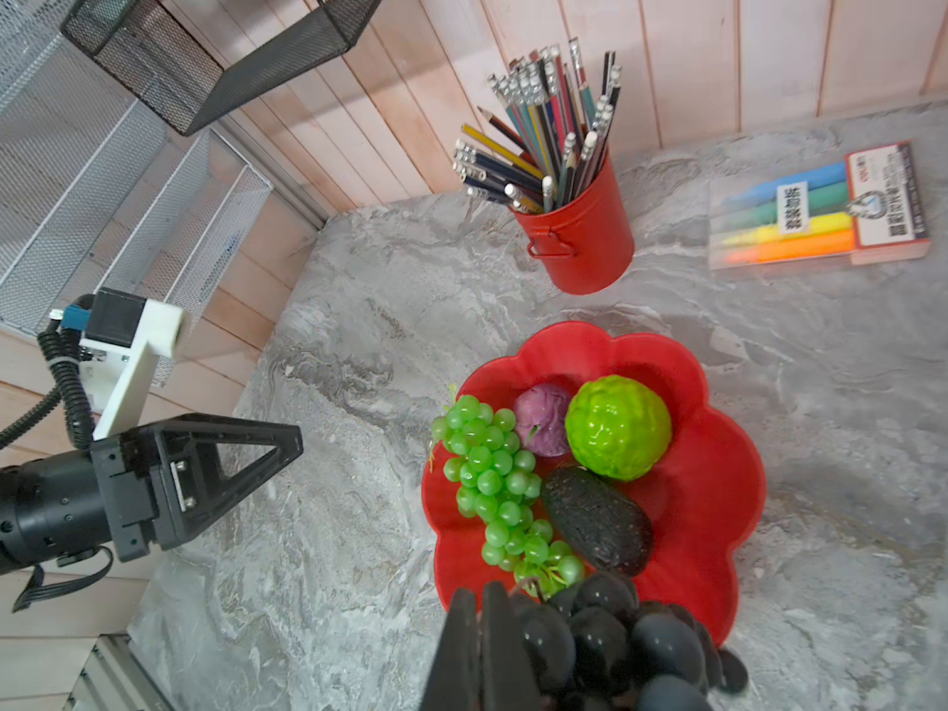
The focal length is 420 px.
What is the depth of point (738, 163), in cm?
40.7
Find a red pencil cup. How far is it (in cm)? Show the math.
Pixel: (582, 241)
Opposite edges: (541, 261), (624, 210)
Size in pixels = sqrt((624 - 541)^2 + (261 - 210)^2) = 97 px
Physical size: about 8.5 cm
Distance = focal length * physical size / size in pixels = 420 * 8.5 / 97 = 36.8 cm
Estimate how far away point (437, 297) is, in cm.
55.4
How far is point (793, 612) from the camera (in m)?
0.260
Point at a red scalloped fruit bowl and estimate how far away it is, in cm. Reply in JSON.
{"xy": [699, 495], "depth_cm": 29.5}
